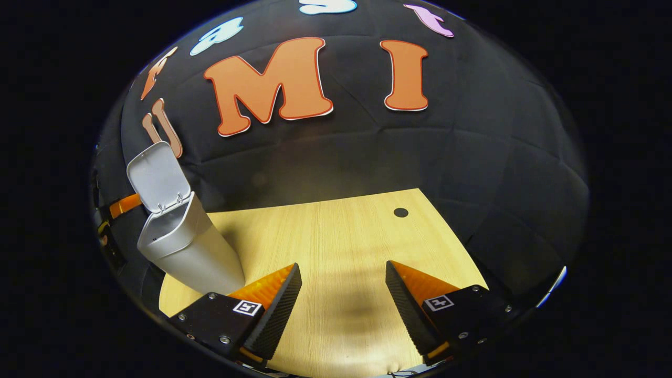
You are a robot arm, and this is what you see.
### Work out which of the wooden desktop seen at (x=341, y=246) and the point at (x=286, y=172) is closer to the camera.
the wooden desktop seen at (x=341, y=246)

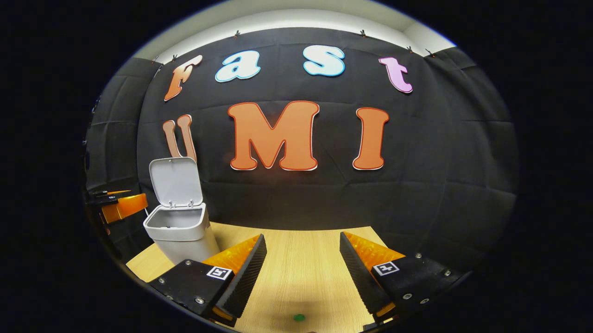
### Work out which of the point at (x=264, y=219) and the wooden table seen at (x=301, y=277) is closer to the camera.
the wooden table seen at (x=301, y=277)

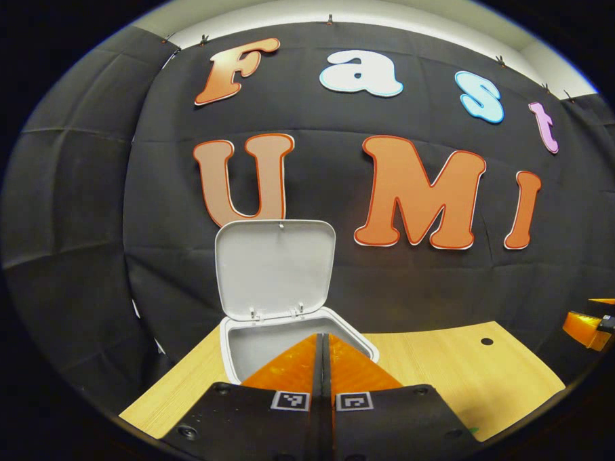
### Work out which of the white desktop bin seen at (x=247, y=340) and the point at (x=294, y=97) is closer to the camera.
the white desktop bin seen at (x=247, y=340)

